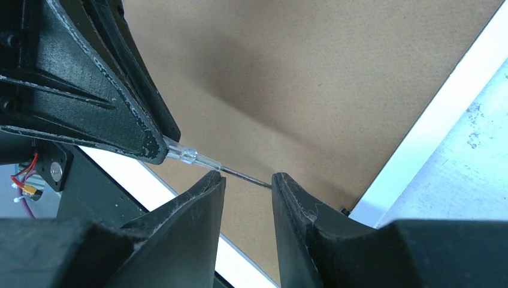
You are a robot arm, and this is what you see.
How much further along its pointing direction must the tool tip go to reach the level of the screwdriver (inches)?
0.3 in

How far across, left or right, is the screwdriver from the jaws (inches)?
1.4 in left

